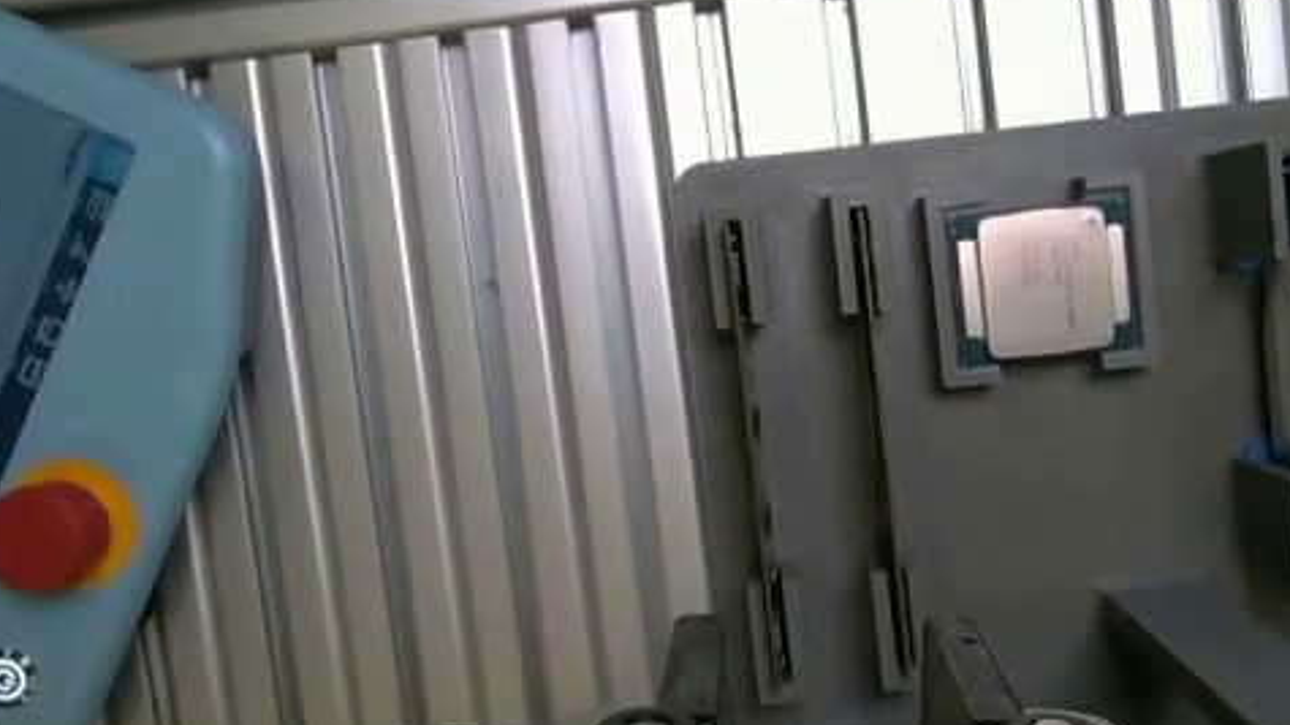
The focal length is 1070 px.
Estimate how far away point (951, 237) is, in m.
0.313
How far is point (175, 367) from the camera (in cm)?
29.8
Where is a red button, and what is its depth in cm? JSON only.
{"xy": [47, 530], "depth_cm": 28.2}
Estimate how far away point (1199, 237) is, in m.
0.323
